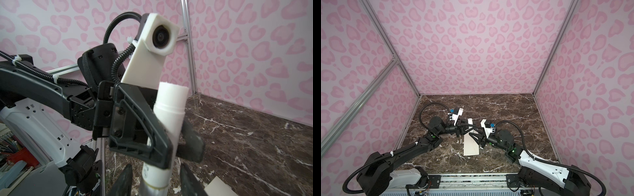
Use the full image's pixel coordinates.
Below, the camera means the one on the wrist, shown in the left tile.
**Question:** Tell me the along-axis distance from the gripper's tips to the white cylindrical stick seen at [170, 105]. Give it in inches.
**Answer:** 0.3 in along the approach axis.

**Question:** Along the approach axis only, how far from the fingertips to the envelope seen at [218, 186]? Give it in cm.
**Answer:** Still 10.3 cm.

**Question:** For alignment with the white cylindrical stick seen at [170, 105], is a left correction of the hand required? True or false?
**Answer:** False.

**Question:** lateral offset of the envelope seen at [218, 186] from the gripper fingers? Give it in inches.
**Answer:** 6.9 in right, more or less.

